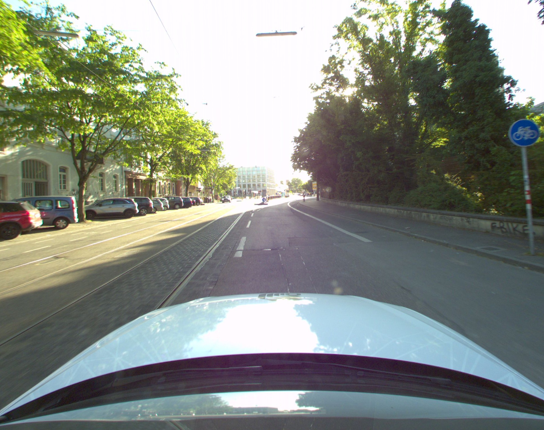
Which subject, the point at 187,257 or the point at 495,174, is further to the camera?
the point at 495,174

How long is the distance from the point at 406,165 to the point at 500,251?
1134 centimetres

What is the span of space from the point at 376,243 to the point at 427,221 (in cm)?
524

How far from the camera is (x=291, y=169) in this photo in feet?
124

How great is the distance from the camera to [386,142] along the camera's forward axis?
50.0 ft

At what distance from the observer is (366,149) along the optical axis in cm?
1569

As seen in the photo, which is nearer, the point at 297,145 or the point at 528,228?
the point at 528,228

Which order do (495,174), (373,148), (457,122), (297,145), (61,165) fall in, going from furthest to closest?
(297,145) > (61,165) > (373,148) > (457,122) > (495,174)

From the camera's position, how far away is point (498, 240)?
23.5ft

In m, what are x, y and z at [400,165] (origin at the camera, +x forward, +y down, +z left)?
(14.23, -2.75, -7.16)

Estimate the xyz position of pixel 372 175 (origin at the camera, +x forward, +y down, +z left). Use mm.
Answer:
(16956, -2597, -6616)

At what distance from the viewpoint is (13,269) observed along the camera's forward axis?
644 centimetres

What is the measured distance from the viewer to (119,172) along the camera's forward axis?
30936 mm

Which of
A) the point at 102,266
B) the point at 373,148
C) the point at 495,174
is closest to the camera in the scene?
the point at 102,266

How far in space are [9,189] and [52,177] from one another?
377 centimetres

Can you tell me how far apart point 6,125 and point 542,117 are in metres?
23.4

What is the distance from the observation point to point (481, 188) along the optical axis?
9.19 meters

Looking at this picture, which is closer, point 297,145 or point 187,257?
point 187,257

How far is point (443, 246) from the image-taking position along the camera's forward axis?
24.6ft

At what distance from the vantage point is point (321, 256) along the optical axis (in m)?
6.61

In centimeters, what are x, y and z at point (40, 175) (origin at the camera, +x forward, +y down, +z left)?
(2079, -314, 1819)

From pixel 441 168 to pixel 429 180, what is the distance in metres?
1.12

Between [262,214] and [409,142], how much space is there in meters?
11.3
